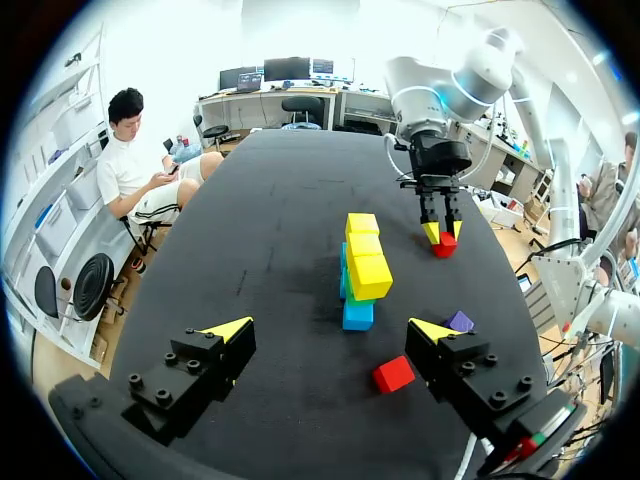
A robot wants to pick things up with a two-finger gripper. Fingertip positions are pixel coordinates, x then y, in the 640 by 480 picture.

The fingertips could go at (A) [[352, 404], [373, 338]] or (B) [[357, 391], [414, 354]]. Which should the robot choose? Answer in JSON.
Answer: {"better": "B", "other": "slips"}

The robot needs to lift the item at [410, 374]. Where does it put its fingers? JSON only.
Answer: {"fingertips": [[360, 393], [415, 359]]}

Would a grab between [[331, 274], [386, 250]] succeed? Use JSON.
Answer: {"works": true}

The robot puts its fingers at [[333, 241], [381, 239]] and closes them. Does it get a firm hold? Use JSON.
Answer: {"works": true}

